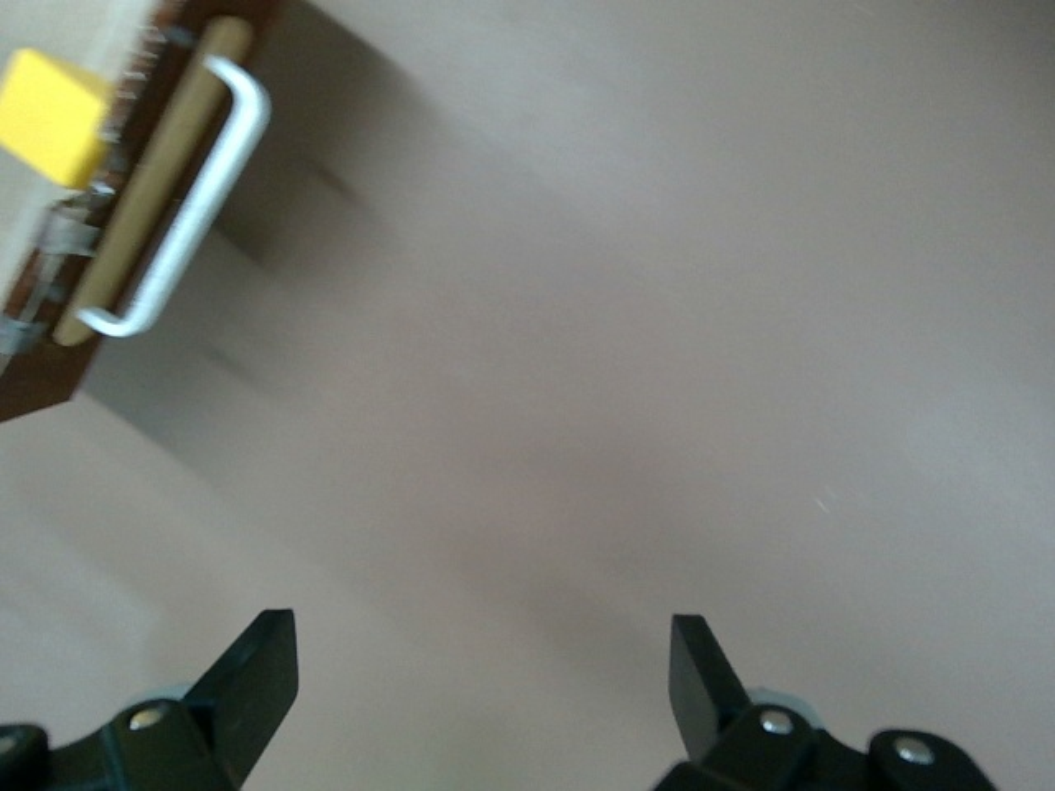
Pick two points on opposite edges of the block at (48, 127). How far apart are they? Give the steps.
True size ≈ 6.0 cm
Edge pixels: (33, 169), (73, 64)
Size in the image = √((73 − 33)² + (169 − 64)²) = 112 px
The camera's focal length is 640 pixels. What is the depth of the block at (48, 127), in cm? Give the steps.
Depth = focal length × true size / size in the image = 640 × 6.0 / 112 = 34.3 cm
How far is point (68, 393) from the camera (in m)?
0.434
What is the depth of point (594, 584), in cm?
51.3
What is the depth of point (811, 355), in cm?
46.1
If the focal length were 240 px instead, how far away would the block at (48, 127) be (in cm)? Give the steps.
Depth = focal length × true size / size in the image = 240 × 6.0 / 112 = 12.9 cm
